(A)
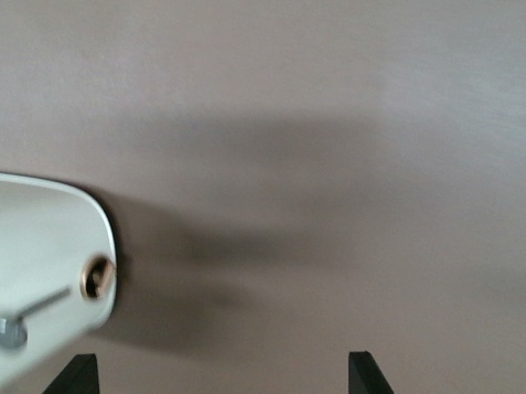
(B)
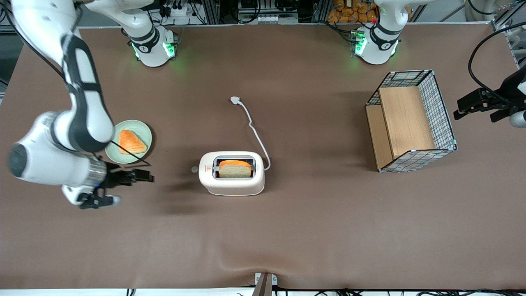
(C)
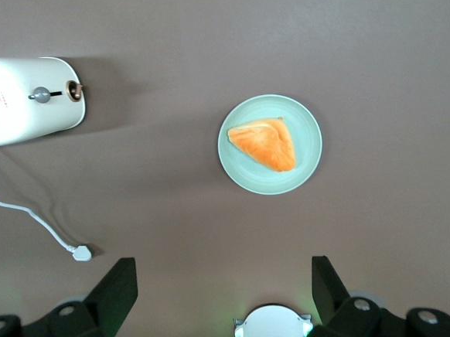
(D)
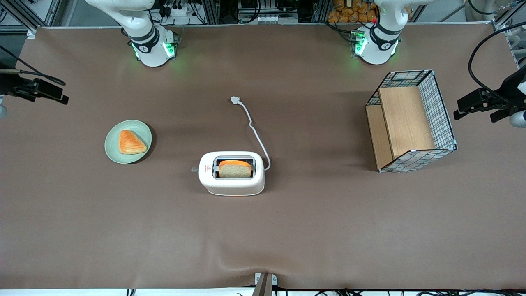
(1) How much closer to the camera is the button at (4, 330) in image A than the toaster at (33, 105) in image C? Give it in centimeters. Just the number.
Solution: 17.2
